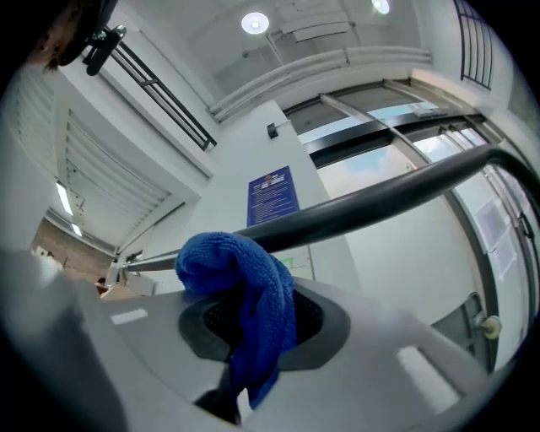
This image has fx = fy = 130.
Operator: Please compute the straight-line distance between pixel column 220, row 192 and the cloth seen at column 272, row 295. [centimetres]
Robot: The distance is about 105.2 cm.
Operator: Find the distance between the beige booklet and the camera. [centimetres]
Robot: No beige booklet in view, so I can't say.
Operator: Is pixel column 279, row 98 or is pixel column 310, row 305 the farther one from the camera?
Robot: Pixel column 279, row 98 is more distant.
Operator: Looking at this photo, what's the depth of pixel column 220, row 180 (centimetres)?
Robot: It's 112.8 cm away.
